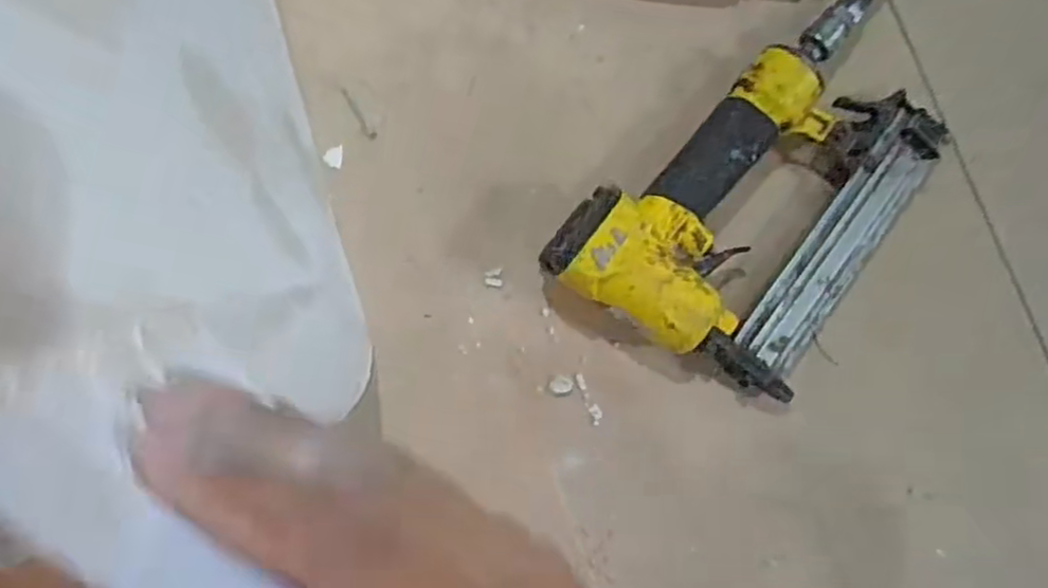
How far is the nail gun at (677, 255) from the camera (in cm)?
47.4
